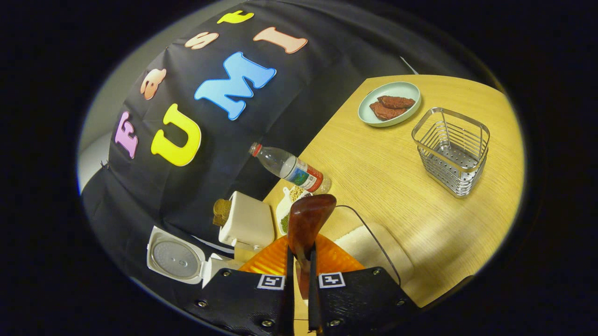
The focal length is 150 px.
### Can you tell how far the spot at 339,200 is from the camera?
13.1in.

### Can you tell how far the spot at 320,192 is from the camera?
14.6in.

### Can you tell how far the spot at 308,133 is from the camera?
28.1in.

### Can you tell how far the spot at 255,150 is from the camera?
11.9in.

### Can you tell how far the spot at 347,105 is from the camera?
22.2in.

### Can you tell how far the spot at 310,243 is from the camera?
4.0in.

